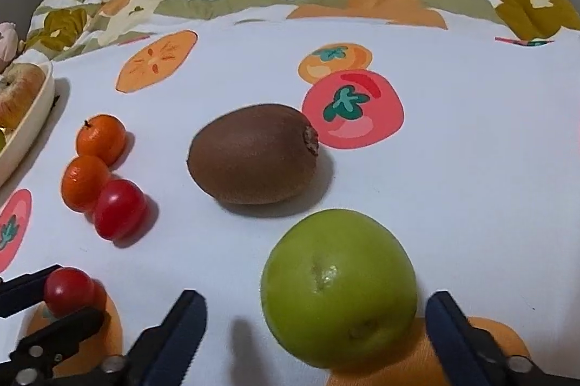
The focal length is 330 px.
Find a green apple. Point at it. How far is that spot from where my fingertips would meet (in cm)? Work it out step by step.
Where the fingertips would meet: pixel (315, 299), depth ≈ 12.9 cm
Green apple: pixel (338, 287), depth ≈ 9.0 cm
Ahead = object depth − fingertip depth = 9.0 − 12.9 = -3.9 cm
Right of the fingertips ≈ 0.6 cm
Down from the fingertips ≈ -1.5 cm
Total distance = √(ahead² + right² + down²) = √((-3.9)² + 0.6² + (-1.5)²) = 4.2 cm
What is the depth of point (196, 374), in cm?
13.0
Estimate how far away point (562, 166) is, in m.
0.139
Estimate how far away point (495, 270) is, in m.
0.127
